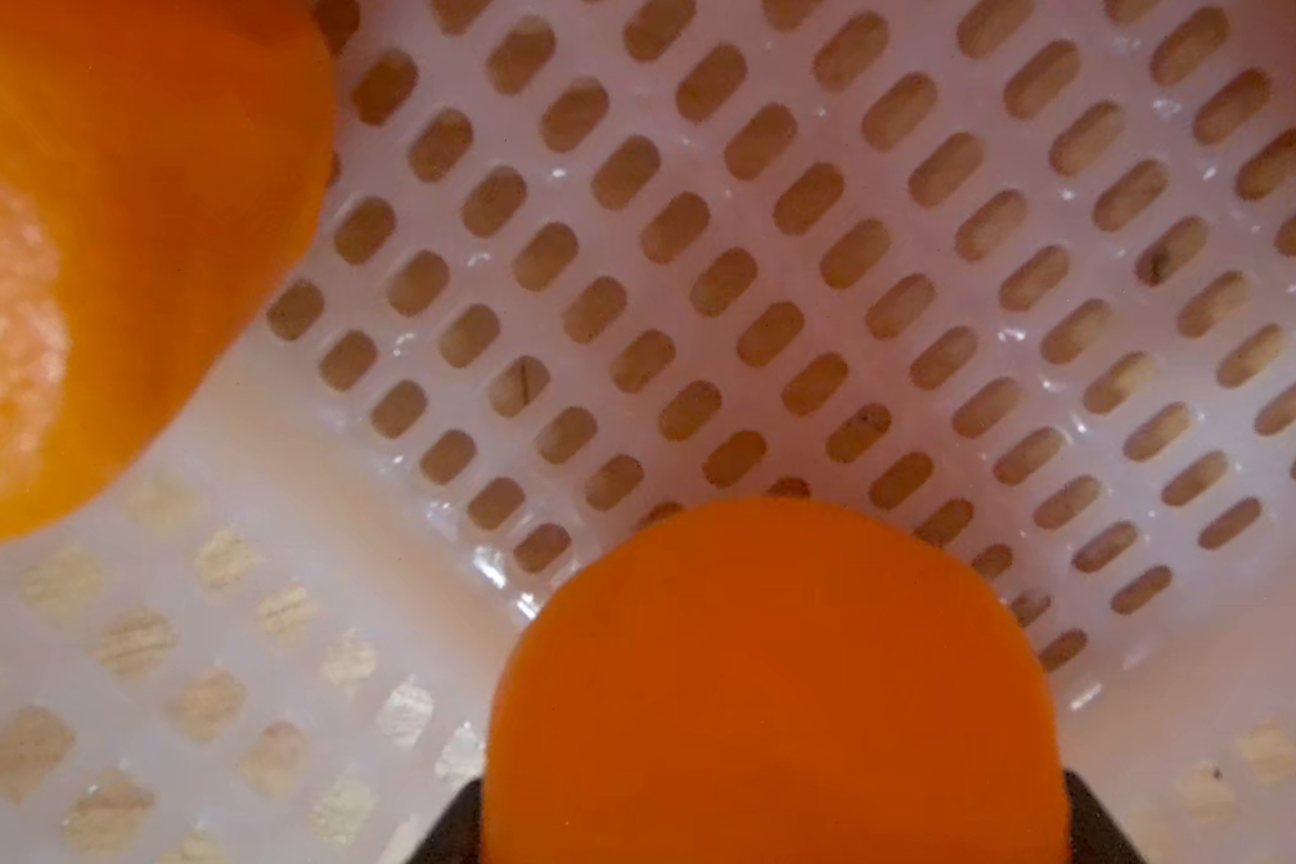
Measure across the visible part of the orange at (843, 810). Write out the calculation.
True span ≈ 5.2 cm
Opposite edges: (484, 810), (1067, 810)
Span in the image = 1067 - 484 = 583 px
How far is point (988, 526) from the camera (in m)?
0.112
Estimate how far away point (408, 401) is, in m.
0.108
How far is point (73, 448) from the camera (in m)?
0.064
